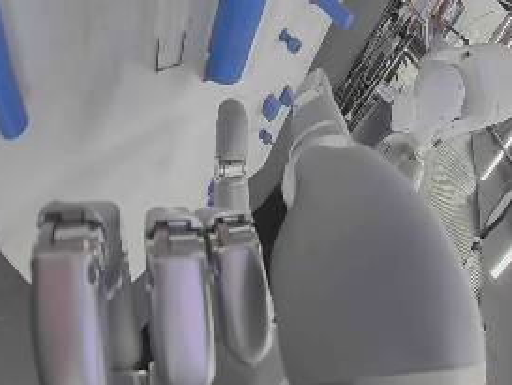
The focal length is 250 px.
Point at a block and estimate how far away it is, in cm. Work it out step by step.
Position in the image: (237, 21)
Opposite edges: (216, 16), (256, 29)
Span in pixels = √((256 − 216)² + (29 − 16)²) = 42 px
Real span ≈ 2.4 cm
Depth = focal length × real span / span in pixels = 250 × 2.4 / 42 = 14.3 cm
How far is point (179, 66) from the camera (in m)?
0.152
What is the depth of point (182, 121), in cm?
19.4
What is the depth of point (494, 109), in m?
0.298
